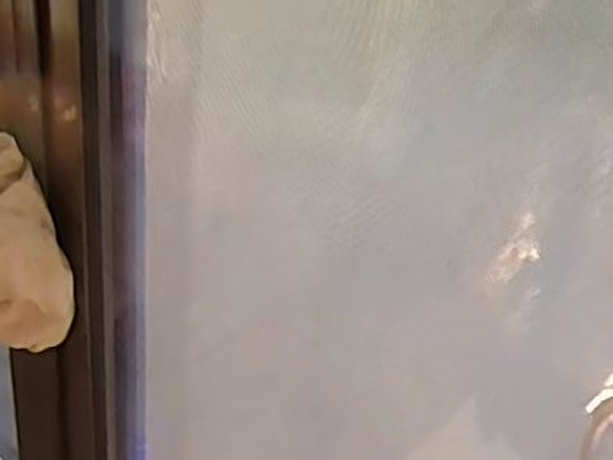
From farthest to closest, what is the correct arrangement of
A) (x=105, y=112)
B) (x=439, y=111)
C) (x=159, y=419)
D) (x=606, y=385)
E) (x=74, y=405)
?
(x=606, y=385)
(x=159, y=419)
(x=105, y=112)
(x=439, y=111)
(x=74, y=405)

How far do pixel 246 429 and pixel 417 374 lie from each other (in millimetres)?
387

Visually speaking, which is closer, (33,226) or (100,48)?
(33,226)

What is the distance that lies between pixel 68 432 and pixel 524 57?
565 millimetres

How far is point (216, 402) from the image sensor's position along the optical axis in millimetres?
1530

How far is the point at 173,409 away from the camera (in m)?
1.546

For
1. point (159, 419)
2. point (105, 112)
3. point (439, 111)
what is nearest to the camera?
point (439, 111)

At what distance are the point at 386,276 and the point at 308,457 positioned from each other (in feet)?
1.902

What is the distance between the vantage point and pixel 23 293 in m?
0.533

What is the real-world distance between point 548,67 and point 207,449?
1043mm

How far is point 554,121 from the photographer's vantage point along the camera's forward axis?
90.6 cm

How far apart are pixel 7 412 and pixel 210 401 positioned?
52.64 inches

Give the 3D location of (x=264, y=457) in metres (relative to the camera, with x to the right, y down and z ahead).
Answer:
(-0.082, 0.445, 1.590)

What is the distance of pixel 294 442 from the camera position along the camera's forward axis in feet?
5.138

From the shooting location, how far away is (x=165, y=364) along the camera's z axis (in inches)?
58.23

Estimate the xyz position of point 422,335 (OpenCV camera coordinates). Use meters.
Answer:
(0.180, 0.165, 1.266)

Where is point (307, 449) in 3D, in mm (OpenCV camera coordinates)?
(1, 428, 1586)

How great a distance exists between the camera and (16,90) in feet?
2.497

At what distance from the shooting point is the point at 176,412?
60.92 inches

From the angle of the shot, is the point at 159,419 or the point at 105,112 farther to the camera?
the point at 159,419

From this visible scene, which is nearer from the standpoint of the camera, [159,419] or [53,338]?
[53,338]

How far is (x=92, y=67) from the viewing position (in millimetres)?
906

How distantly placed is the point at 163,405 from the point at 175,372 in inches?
3.68
